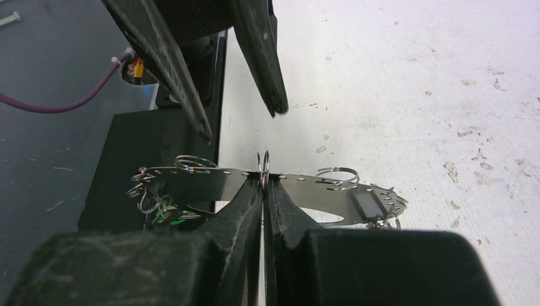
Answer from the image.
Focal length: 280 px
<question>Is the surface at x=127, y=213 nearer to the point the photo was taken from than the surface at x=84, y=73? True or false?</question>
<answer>true</answer>
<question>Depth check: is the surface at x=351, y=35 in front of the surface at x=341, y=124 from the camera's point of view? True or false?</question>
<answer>false</answer>
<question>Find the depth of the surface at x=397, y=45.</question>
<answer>about 36.3 centimeters</answer>
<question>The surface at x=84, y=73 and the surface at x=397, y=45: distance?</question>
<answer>about 44.4 centimeters</answer>
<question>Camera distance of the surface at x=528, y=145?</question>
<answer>about 26.4 centimeters</answer>
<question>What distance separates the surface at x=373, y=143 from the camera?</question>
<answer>about 28.5 centimeters</answer>
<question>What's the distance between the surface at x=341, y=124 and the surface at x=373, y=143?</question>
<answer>about 4.0 centimeters</answer>
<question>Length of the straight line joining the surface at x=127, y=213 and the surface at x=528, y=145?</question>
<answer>about 39.5 centimeters</answer>
